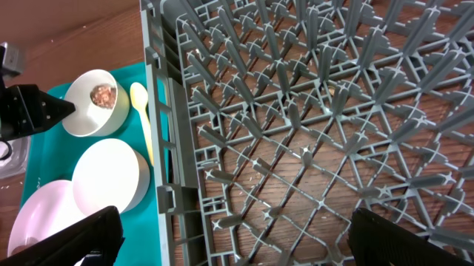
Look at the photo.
distance from fingertips to the yellow spoon: 37.5 cm
the white bowl at x=83, y=125 sideways correction: 26.9 cm to the left
fingers to the white bowl at x=83, y=125 forward along the gripper's axis: 31.4 cm
